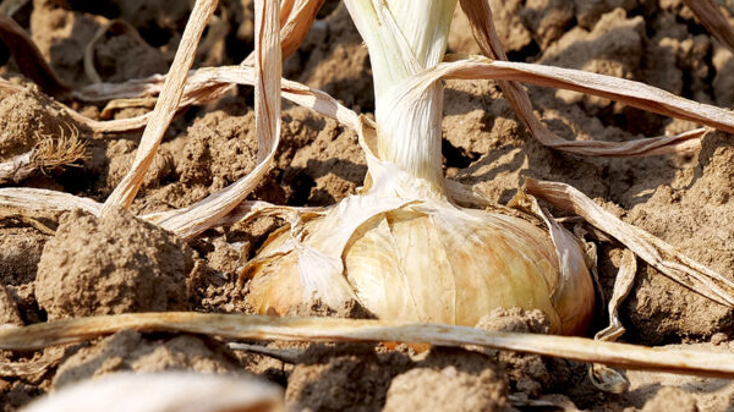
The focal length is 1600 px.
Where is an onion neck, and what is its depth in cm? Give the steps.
Position in the image: (412, 133)
Edge pixels: (398, 84), (433, 192)
Span in the image = √((433 − 398)² + (192 − 84)²) = 114 px
Actual span ≈ 2.9 cm
Depth = focal length × actual span / span in the image = 1600 × 2.9 / 114 = 40.7 cm
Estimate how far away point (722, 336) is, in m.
0.412
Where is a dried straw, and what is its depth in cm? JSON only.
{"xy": [277, 330], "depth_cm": 35.3}
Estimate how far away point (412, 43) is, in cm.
40.6
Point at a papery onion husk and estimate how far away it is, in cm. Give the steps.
Position in the image: (423, 265)
Edge pixels: (255, 258), (590, 275)
Span in the image = √((590 − 255)² + (275 − 258)²) = 335 px
Actual span ≈ 8.1 cm
Depth = focal length × actual span / span in the image = 1600 × 8.1 / 335 = 38.7 cm
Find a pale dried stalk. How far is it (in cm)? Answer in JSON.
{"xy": [21, 198], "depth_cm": 43.5}
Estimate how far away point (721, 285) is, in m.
0.405
